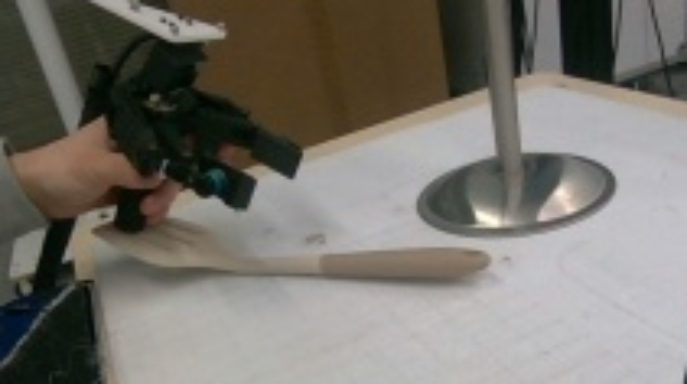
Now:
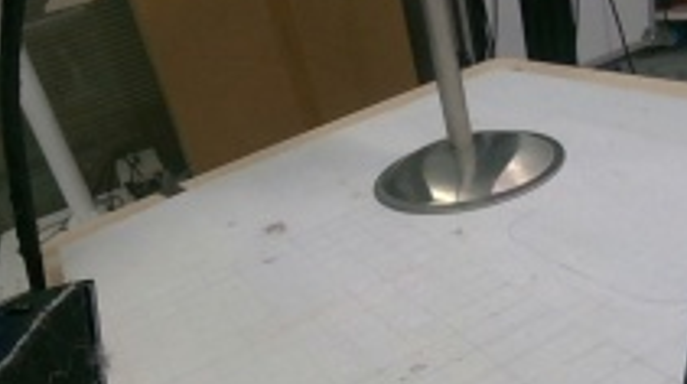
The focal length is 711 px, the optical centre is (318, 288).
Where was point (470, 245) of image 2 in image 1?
[518, 274]
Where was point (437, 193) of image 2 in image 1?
[482, 215]
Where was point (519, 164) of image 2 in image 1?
[568, 191]
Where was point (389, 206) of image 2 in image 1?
[432, 225]
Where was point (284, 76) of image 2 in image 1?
[314, 70]
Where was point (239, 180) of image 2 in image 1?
[276, 184]
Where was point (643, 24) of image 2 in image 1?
[678, 38]
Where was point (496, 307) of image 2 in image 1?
[547, 344]
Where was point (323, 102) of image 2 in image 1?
[352, 99]
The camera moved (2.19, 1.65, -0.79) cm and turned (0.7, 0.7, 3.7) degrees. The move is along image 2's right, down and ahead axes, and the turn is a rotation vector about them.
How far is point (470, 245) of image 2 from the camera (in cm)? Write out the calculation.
Match in image 1: (518, 274)
Lens distortion: small
Without the rotation = (518, 274) rotated by (-0.7, -0.7, -3.7) degrees = (508, 270)
Parallax in x = 508 − 470 = 38 px
Pixels from centre = 508 − 318 = 190 px
Depth = (focal length × move right − pixels from centre × move ahead) ÷ parallax = (711 × 2.19 − 190 × (-0.79)) ÷ 38 = (1557.09 − (-150.1)) ÷ 38 = 1707.19 ÷ 38 = 44.9 cm
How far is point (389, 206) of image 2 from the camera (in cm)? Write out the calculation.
Match in image 1: (432, 225)
Lens distortion: small
Without the rotation = (432, 225) rotated by (-0.7, -0.7, -3.7) degrees = (419, 227)
Parallax in x = 419 − 389 = 30 px
Pixels from centre = 419 − 318 = 101 px
Depth = (focal length × move right − pixels from centre × move ahead) ÷ parallax = (711 × 2.19 − 101 × (-0.79)) ÷ 30 = (1557.09 − (-79.79)) ÷ 30 = 1636.88 ÷ 30 = 54.6 cm
